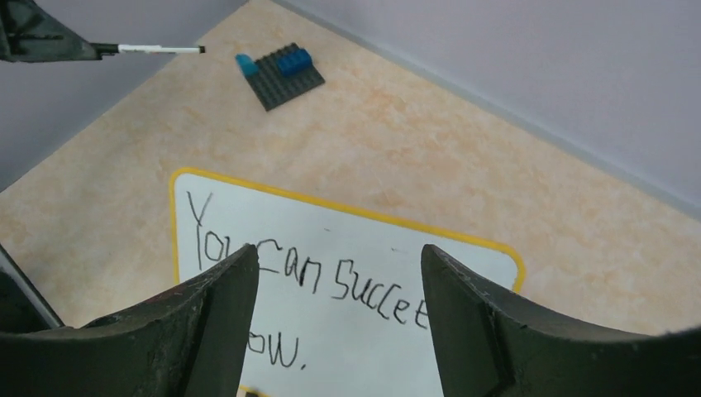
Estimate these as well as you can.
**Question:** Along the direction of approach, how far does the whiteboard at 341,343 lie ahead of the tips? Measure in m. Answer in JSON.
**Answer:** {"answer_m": 0.05}

